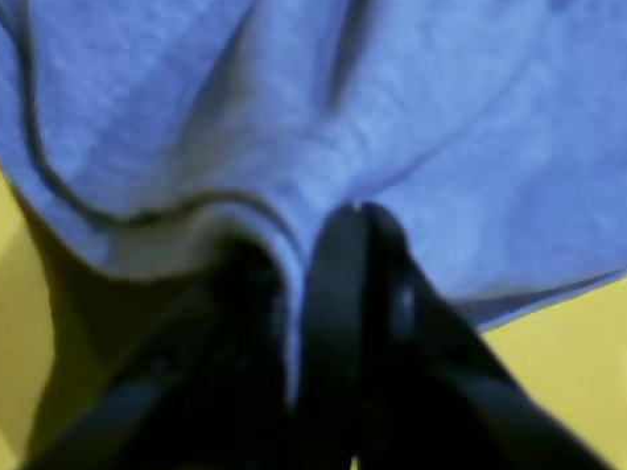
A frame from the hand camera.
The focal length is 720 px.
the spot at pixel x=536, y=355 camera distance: 10.6 in
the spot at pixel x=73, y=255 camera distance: 7.2 in
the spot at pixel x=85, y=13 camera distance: 7.7 in
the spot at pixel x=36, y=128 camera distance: 7.2 in
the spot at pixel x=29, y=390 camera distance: 6.8 in
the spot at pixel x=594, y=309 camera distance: 11.3 in
